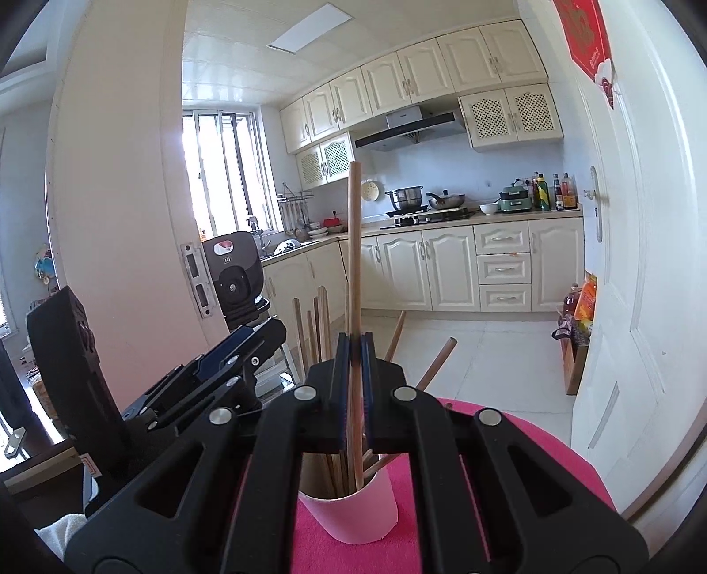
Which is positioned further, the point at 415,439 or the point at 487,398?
the point at 487,398

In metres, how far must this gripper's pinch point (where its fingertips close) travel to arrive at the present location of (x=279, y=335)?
0.065

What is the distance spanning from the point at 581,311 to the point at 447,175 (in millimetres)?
1579

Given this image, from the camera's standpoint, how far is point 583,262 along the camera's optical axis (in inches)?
52.69

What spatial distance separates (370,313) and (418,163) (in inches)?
57.40

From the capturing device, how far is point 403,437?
6.5 cm

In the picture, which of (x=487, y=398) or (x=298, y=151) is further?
(x=298, y=151)

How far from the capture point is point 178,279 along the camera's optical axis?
16.01 inches

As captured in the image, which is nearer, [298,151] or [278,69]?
[278,69]

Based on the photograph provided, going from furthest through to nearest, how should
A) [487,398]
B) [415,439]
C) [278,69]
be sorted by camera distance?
[278,69], [487,398], [415,439]

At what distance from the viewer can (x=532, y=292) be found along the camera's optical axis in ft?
5.355

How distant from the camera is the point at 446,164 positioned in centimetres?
215.8

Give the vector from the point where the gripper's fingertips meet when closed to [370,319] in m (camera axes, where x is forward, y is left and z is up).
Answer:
(2.354, -0.127, -0.392)

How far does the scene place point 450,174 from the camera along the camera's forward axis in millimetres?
2168

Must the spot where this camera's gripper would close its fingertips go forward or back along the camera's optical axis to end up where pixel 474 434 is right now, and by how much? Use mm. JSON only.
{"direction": "back", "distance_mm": 67}

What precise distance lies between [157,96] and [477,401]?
5.325ft

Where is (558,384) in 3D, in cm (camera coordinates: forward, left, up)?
(102.0, -103.5, -57.6)

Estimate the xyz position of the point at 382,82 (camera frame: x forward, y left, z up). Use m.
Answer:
(1.885, -0.217, 1.594)

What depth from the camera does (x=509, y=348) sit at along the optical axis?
1479mm

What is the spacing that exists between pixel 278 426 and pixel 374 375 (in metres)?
0.037

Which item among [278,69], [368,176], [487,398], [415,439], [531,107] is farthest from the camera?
[368,176]

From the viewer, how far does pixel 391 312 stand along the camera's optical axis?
7.940 feet

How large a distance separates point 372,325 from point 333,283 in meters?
0.502

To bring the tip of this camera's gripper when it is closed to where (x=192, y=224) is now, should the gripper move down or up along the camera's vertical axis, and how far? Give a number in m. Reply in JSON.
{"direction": "up", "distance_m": 0.124}

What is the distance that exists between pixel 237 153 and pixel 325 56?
1276 mm

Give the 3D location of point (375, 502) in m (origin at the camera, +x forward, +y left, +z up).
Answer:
(0.155, -0.015, -0.178)

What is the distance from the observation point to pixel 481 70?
1.428m
